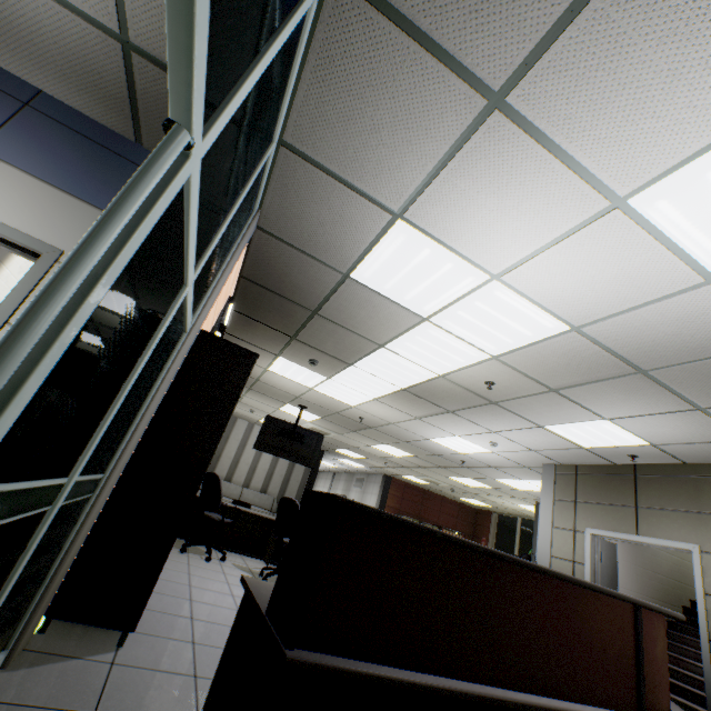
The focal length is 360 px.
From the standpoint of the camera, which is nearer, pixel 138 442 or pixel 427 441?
pixel 138 442

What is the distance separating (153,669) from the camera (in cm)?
220

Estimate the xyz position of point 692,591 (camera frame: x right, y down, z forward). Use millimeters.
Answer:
(7539, 5279, 7949)

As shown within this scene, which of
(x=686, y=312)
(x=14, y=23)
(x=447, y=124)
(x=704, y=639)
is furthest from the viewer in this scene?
(x=704, y=639)

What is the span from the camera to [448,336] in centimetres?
406

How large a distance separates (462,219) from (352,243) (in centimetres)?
99

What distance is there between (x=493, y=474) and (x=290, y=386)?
600 cm

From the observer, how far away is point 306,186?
274 centimetres

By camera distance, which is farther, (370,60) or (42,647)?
(42,647)

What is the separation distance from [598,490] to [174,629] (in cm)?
662

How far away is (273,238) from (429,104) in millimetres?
1878

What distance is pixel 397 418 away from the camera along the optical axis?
7473 mm

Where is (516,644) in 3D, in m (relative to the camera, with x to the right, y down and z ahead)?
(0.60, 1.08, 1.33)

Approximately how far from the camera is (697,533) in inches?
191

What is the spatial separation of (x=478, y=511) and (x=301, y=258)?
54.1 ft

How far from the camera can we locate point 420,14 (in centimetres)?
166

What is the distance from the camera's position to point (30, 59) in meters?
2.46

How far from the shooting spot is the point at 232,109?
1263 millimetres

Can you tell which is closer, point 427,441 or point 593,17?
point 593,17

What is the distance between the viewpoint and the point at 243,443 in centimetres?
1310

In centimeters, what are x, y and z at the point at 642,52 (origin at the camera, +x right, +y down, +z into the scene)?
(126, -133, 156)

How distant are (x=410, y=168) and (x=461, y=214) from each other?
0.51m

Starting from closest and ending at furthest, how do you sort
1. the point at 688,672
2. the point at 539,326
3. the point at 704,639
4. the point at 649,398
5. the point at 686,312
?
the point at 686,312 → the point at 539,326 → the point at 649,398 → the point at 704,639 → the point at 688,672
